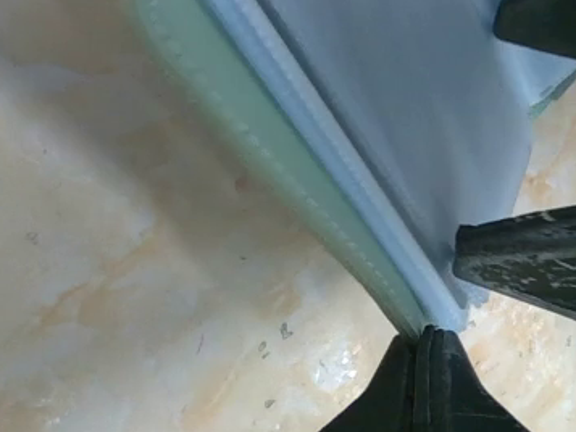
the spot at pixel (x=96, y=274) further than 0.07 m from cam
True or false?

true

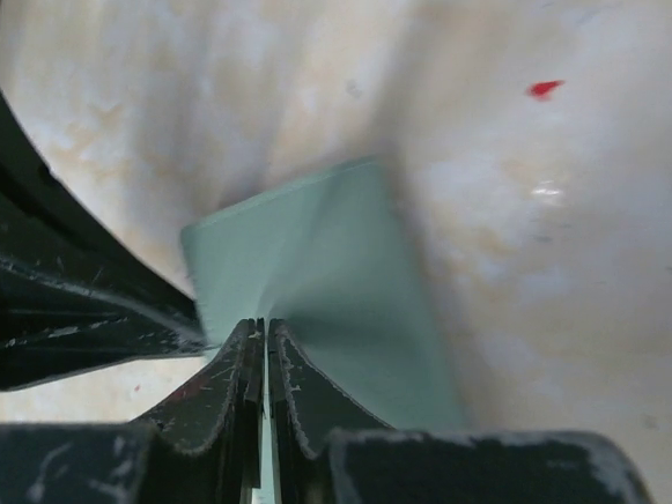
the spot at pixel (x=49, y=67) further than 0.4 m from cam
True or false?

false

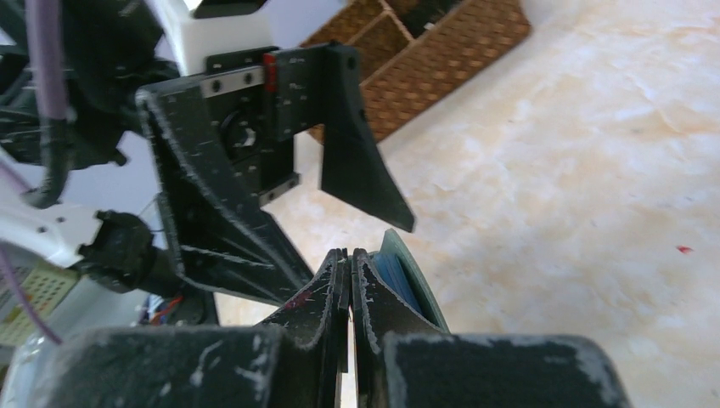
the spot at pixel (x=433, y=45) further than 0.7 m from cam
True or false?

false

